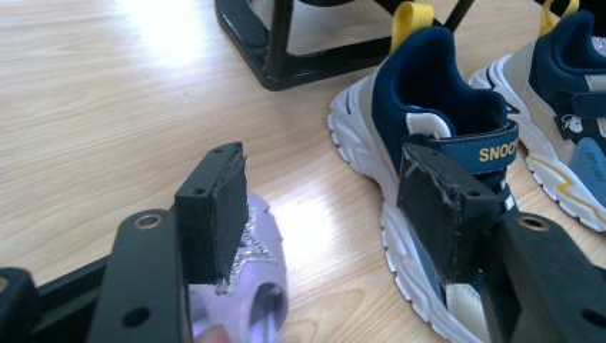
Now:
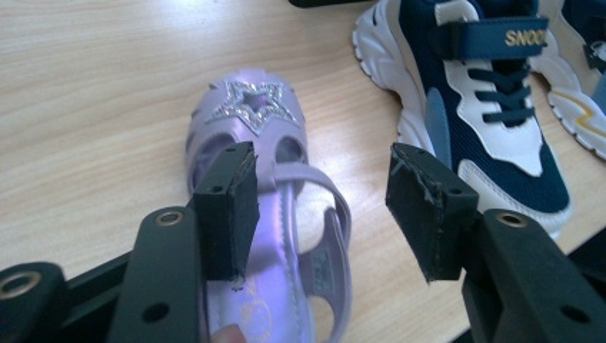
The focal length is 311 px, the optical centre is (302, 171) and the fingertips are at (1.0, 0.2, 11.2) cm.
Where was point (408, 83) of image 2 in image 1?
[385, 175]
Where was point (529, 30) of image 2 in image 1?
[501, 145]
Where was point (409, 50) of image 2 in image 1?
[383, 146]
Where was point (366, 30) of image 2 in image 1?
[341, 117]
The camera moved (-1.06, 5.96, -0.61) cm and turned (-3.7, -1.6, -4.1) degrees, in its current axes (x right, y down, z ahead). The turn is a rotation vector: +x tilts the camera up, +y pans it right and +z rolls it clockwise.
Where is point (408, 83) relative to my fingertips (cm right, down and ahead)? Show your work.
In image 1: (385, 175)
Lens distortion: small
Corrected for the turn = (385, 175) rotated by (3.7, 1.6, 4.1) degrees = (395, 161)
Disparity in y = 161 - 83 = 78 px
Pixels from centre = 161 - 171 = -10 px
Depth = (focal length × move down - pixels from centre × move ahead) / disparity = (311 × 5.96 - (-10) × (-0.61)) / 78 = (1853.56 - 6.1) / 78 = 1847.46 / 78 = 23.7 cm
Right of the camera = (x - centre x) × depth / focal length = (408 - 302) × 23.7 / 311 = 8.1 cm
Down from the camera = (y - centre y) × depth / focal length = (83 - 171) × 23.7 / 311 = -6.7 cm
Offset = (right, down, depth) - fingertips = (8.1, -6.7, 23.7) - (1.0, 0.2, 11.2) = (7.1, -6.9, 12.5) cm
Is that point where the fingertips would close? no
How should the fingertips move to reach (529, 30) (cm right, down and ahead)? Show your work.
In image 1: (501, 145)
Lens distortion: small
Corrected for the turn = (501, 145) rotated by (3.7, 1.6, 4.1) degrees = (517, 139)
Disparity in y = 139 - 30 = 109 px
Pixels from centre = 139 - 171 = -32 px
Depth = (focal length × move down - pixels from centre × move ahead) / disparity = (311 × 5.96 - (-32) × (-0.61)) / 109 = (1853.56 - 19.52) / 109 = 1834.04 / 109 = 16.8 cm
Right of the camera ≈ 12.4 cm
Down from the camera ≈ -7.7 cm
Offset = (right, down, depth) - fingertips = (12.4, -7.7, 16.8) - (1.0, 0.2, 11.2) = (11.4, -7.9, 5.6) cm
Is that point where the fingertips would close? no
